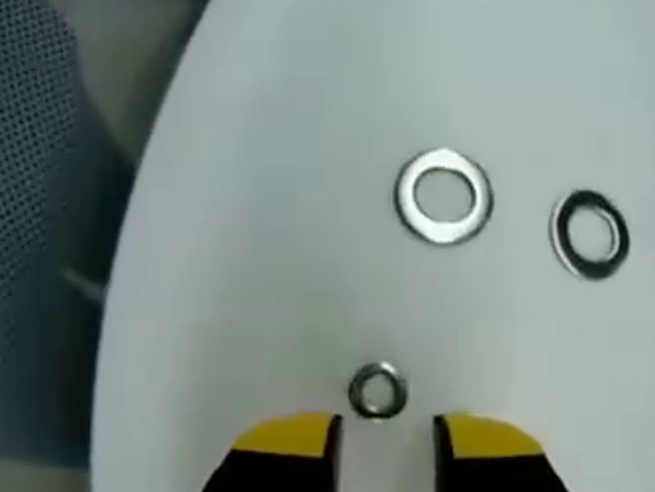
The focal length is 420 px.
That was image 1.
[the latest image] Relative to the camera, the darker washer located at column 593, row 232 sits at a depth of 13.6 centimetres.
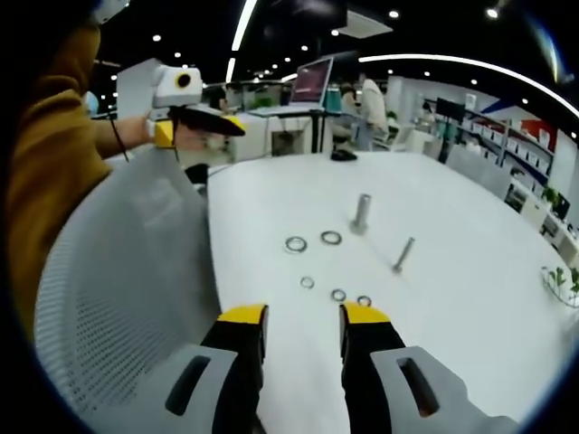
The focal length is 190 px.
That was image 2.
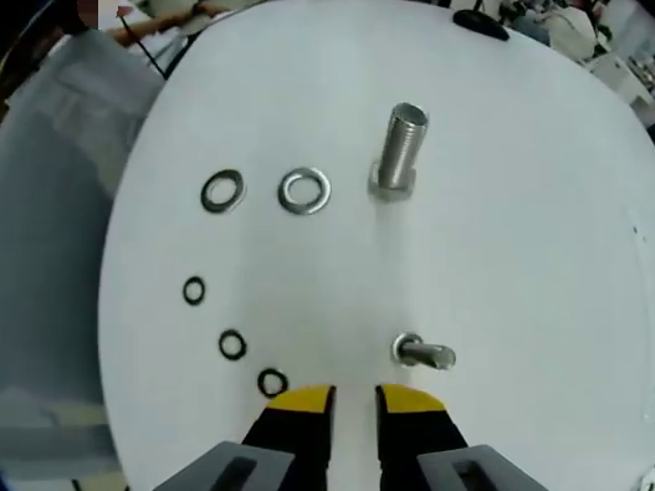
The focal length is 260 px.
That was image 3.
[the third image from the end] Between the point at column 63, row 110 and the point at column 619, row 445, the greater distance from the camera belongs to the point at column 63, row 110.
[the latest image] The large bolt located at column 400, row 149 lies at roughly 12.8 centimetres from the camera.
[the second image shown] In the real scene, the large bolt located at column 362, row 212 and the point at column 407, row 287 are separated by 13.7 centimetres, point to point.
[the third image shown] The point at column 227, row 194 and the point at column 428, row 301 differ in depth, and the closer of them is the point at column 428, row 301.
